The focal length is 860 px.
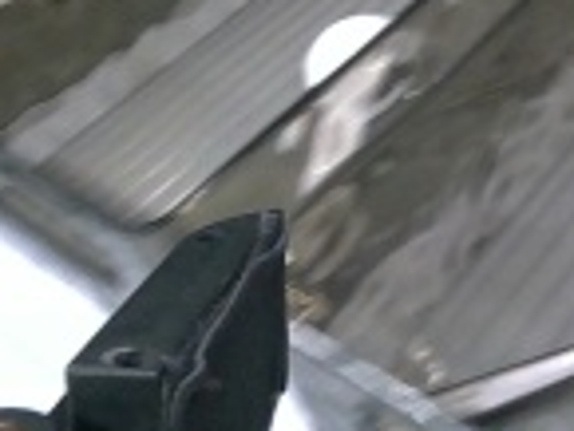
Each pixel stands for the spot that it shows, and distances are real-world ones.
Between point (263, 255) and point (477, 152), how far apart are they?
173 millimetres

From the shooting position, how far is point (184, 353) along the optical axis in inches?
2.80

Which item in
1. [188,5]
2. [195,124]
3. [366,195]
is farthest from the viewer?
[188,5]

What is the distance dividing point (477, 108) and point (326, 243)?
0.196 ft

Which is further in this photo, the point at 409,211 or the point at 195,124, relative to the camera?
the point at 195,124

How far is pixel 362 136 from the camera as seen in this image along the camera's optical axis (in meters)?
0.247

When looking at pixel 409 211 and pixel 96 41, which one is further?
pixel 96 41

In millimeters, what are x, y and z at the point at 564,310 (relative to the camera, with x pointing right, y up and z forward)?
(82, -28, 247)

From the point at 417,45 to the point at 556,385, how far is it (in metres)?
0.105

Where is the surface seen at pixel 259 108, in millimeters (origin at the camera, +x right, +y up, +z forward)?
(-10, 43, 352)

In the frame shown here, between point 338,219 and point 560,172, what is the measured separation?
102mm

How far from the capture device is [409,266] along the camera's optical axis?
257 millimetres

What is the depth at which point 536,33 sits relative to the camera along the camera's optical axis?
0.247 m

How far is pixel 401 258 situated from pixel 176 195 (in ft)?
0.351

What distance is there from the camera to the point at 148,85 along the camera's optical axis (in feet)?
1.250

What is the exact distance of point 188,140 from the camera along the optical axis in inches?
13.71

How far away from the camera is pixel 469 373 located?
0.799 ft

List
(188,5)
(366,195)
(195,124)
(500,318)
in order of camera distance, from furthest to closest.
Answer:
1. (188,5)
2. (195,124)
3. (500,318)
4. (366,195)

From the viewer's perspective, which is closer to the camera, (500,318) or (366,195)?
(366,195)

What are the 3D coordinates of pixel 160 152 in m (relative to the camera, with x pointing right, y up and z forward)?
(-0.047, 0.025, 0.347)

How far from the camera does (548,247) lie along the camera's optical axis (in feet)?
0.868

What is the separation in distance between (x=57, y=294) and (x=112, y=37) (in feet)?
0.399

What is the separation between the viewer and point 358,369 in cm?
17.7
